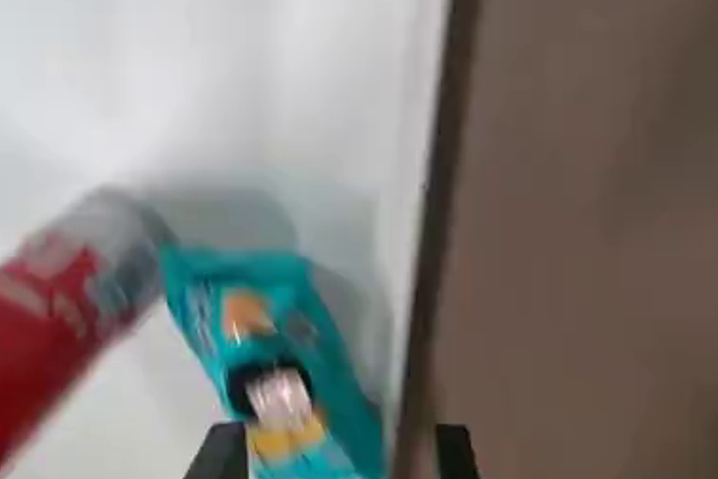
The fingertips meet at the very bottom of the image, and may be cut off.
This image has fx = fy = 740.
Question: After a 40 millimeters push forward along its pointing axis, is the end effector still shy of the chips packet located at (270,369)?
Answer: yep

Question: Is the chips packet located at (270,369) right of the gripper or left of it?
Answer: left

